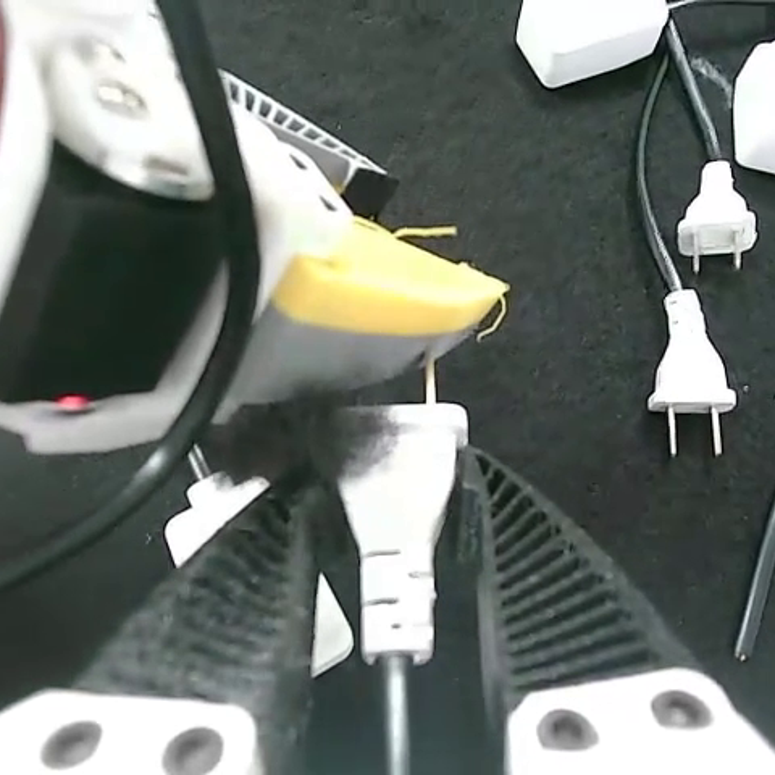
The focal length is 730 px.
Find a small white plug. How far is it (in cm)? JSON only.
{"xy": [396, 496], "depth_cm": 11.7}
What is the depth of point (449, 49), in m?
0.274
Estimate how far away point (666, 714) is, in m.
0.077
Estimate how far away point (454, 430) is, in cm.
12.3
